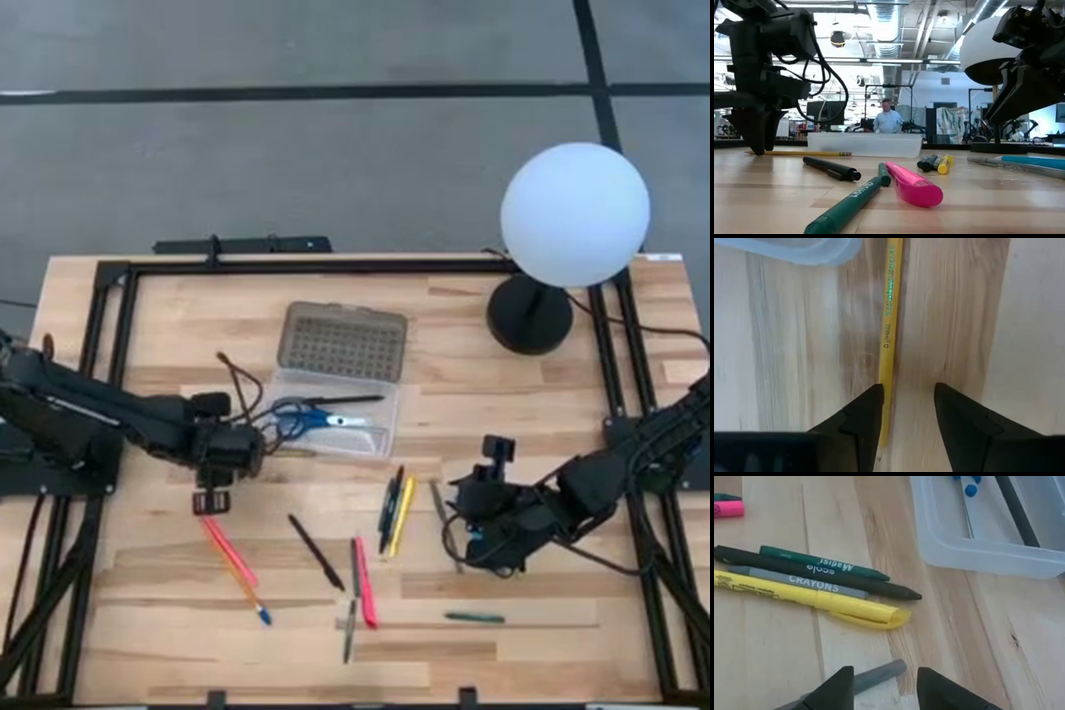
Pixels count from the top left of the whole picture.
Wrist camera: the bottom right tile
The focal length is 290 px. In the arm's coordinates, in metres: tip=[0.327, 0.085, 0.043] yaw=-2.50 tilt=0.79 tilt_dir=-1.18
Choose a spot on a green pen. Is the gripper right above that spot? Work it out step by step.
Green pen: at (825, 564)
Going straight down, the gripper lands at: (852, 701)
Offset right in the image ≈ -0.021 m
Offset up in the image ≈ 0.087 m
Image right, in the arm's axes = (cos(yaw), sin(yaw)) = (cos(-2.50), sin(-2.50)) = (-0.801, -0.598)
Image up, in the arm's axes = (-sin(yaw), cos(yaw)) = (0.598, -0.801)
Move = offset right × image right + offset up × image up = -0.021 × (-0.801, -0.598) + 0.087 × (0.598, -0.801) = (0.069, -0.057) m
Target = tip + move = (0.327, 0.085) + (0.069, -0.057) = (0.396, 0.028) m
Distance to move = √(0.069² + (-0.057)²) = 0.089 m
Lined up (within 0.02 m)? 0.089 ≥ 0.02, so no
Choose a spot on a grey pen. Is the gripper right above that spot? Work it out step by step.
Grey pen: at (878, 675)
Going straight down, the gripper lands at: (852, 701)
Offset right in the image ≈ 0.016 m
Offset up in the image ≈ 0.016 m
Image right, in the arm's axes = (cos(yaw), sin(yaw)) = (cos(-2.50), sin(-2.50)) = (-0.801, -0.598)
Image up, in the arm's axes = (-sin(yaw), cos(yaw)) = (0.598, -0.801)
Move = offset right × image right + offset up × image up = 0.016 × (-0.801, -0.598) + 0.016 × (0.598, -0.801) = (-0.003, -0.022) m
Target = tip + move = (0.327, 0.085) + (-0.003, -0.022) = (0.324, 0.063) m
Distance to move = √((-0.003)² + (-0.022)²) = 0.022 m
Lined up (within 0.02 m)? 0.022 ≥ 0.02, so no
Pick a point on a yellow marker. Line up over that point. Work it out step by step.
Yellow marker: at (799, 597)
Going straight down, the gripper lands at: (852, 701)
Offset right in the image ≈ -0.036 m
Offset up in the image ≈ 0.061 m
Image right, in the arm's axes = (cos(yaw), sin(yaw)) = (cos(-2.50), sin(-2.50)) = (-0.801, -0.598)
Image up, in the arm's axes = (-sin(yaw), cos(yaw)) = (0.598, -0.801)
Move = offset right × image right + offset up × image up = -0.036 × (-0.801, -0.598) + 0.061 × (0.598, -0.801) = (0.065, -0.027) m
Target = tip + move = (0.327, 0.085) + (0.065, -0.027) = (0.392, 0.058) m
Distance to move = √(0.065² + (-0.027)²) = 0.070 m
Lined up before the move (within 0.02 m)? 0.070 ≥ 0.02, so no
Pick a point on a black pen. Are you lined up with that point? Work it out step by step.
Black pen: at (802, 570)
Going straight down, the gripper lands at: (852, 701)
Offset right in the image ≈ -0.036 m
Offset up in the image ≈ 0.079 m
Image right, in the arm's axes = (cos(yaw), sin(yaw)) = (cos(-2.50), sin(-2.50)) = (-0.801, -0.598)
Image up, in the arm's axes = (-sin(yaw), cos(yaw)) = (0.598, -0.801)
Move = offset right × image right + offset up × image up = -0.036 × (-0.801, -0.598) + 0.079 × (0.598, -0.801) = (0.076, -0.042) m
Target = tip + move = (0.327, 0.085) + (0.076, -0.042) = (0.403, 0.043) m
Distance to move = √(0.076² + (-0.042)²) = 0.087 m
Lined up (within 0.02 m)? 0.087 ≥ 0.02, so no
